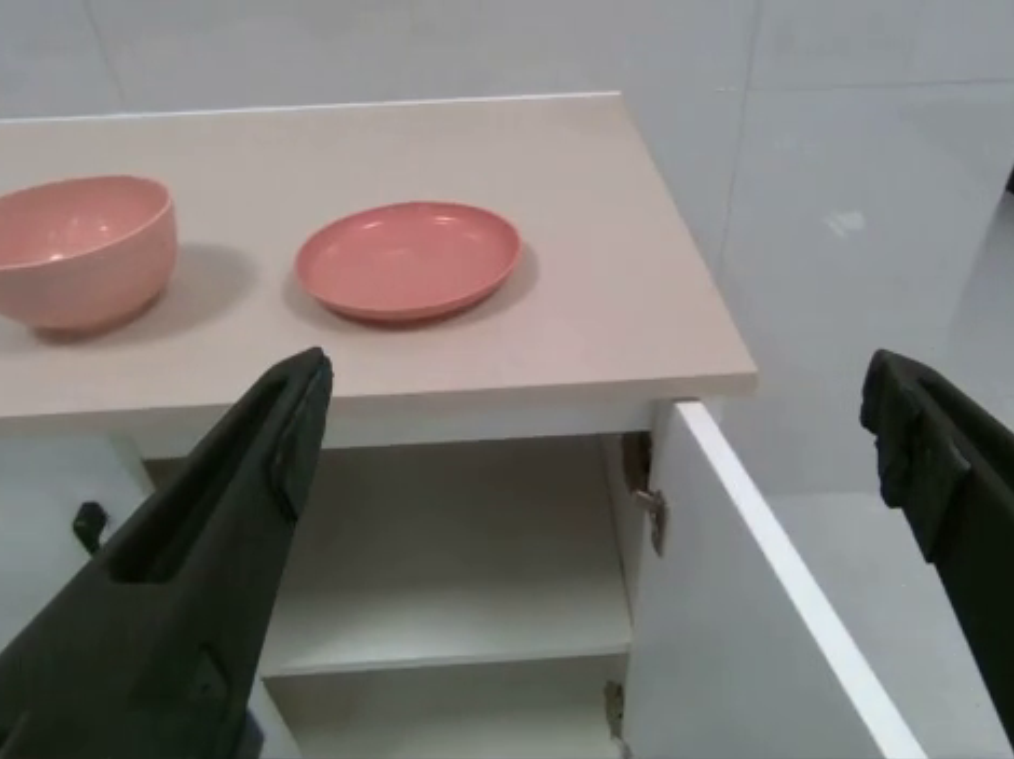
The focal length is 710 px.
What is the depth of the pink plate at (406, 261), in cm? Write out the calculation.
Real span ≈ 16.6 cm
Opposite edges: (296, 261), (516, 261)
Apparent span = 516 - 296 = 220 px
Distance = focal length × real span / apparent span = 710 × 16.6 / 220 = 53.6 cm
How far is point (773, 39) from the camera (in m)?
0.863
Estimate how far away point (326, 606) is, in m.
0.724
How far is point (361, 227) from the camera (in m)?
0.576
